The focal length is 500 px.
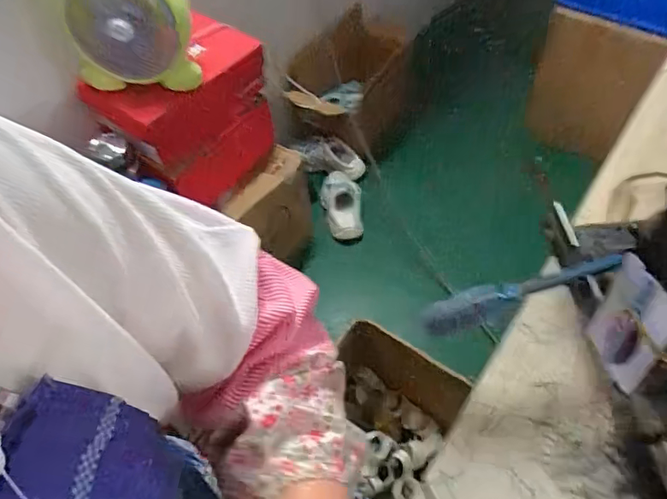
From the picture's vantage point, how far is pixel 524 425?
1.354 feet

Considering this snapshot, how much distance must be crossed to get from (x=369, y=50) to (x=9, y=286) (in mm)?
1284

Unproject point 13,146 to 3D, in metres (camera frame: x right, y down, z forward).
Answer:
(-0.117, -0.038, 0.182)

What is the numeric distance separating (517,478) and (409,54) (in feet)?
3.435

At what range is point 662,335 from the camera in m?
0.301

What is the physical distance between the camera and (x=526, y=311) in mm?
471

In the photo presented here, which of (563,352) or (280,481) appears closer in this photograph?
(280,481)

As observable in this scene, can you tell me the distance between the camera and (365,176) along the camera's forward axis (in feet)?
4.867

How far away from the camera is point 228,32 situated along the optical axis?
3.848 ft

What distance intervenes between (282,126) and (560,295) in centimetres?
131.4

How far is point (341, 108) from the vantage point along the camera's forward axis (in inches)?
58.90

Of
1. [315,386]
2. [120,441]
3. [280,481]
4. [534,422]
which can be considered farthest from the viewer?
[534,422]

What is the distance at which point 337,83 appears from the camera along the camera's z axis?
4.945 ft

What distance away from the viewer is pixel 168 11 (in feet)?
2.927

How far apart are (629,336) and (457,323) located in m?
0.116

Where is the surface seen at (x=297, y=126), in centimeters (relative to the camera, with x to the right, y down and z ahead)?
(-11.8, -40.2, 162.5)

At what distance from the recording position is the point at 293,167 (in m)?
1.209

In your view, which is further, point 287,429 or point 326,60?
point 326,60

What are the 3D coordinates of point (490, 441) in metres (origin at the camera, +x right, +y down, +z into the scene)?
(0.128, 0.156, 0.407)

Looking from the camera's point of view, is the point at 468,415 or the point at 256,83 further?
the point at 256,83

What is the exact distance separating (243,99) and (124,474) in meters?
0.939

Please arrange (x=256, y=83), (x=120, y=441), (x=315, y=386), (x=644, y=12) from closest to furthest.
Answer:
(x=120, y=441), (x=315, y=386), (x=256, y=83), (x=644, y=12)

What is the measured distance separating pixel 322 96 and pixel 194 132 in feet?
1.950
